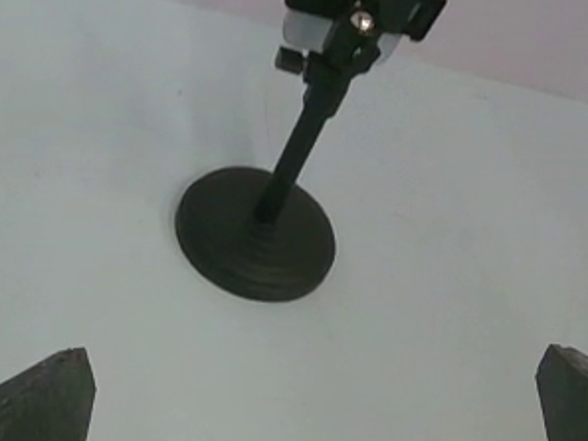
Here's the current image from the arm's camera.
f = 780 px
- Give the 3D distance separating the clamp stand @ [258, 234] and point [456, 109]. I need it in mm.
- approx 312 mm
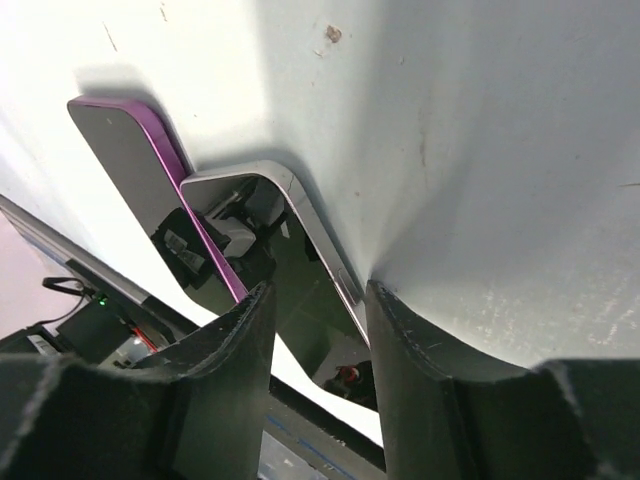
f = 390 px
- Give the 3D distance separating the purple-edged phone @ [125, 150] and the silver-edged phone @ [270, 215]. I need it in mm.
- approx 92 mm
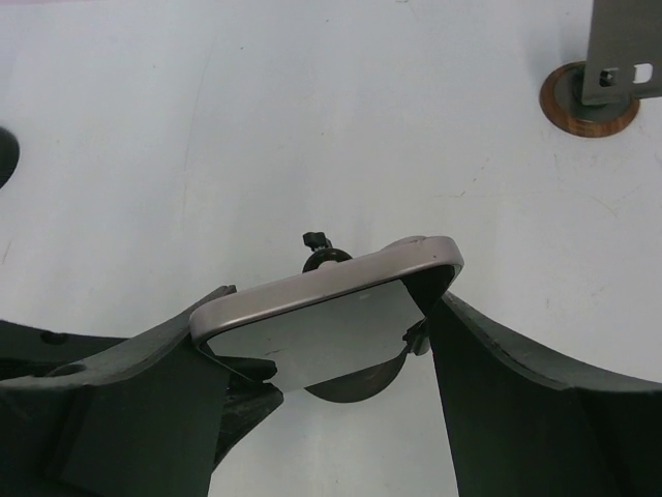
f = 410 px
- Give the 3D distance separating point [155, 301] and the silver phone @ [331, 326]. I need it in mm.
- approx 330 mm
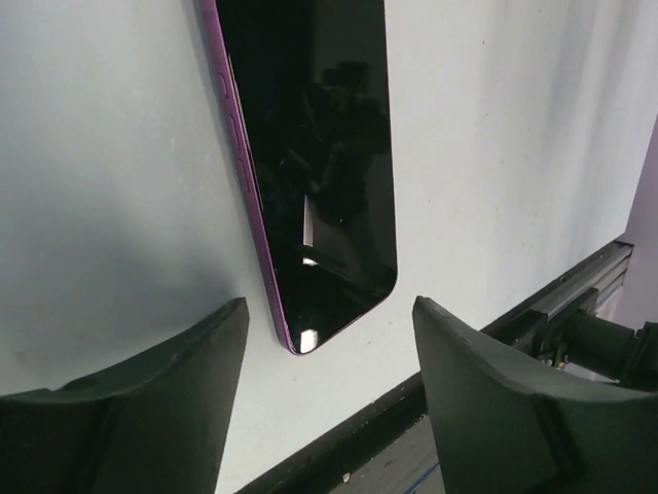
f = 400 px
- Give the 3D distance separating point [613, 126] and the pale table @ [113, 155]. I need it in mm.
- approx 502 mm
